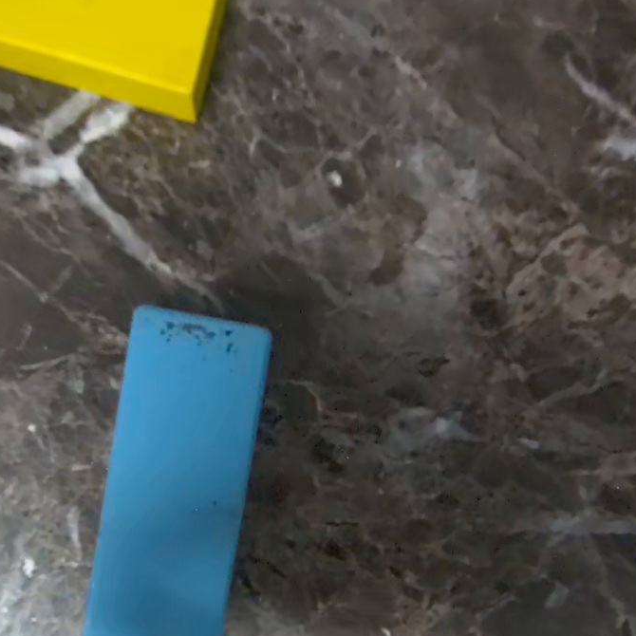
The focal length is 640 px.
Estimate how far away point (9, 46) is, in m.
0.129
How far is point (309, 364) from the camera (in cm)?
14.3
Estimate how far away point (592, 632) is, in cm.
14.4
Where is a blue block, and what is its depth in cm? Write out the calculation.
Pixel: (170, 534)
Edge pixels: (100, 527), (236, 548)
Span in pixels = √((236 - 100)² + (548 - 527)²) = 138 px
Real span ≈ 2.8 cm
Distance from the camera = focal length × real span / span in pixels = 640 × 2.8 / 138 = 13.0 cm
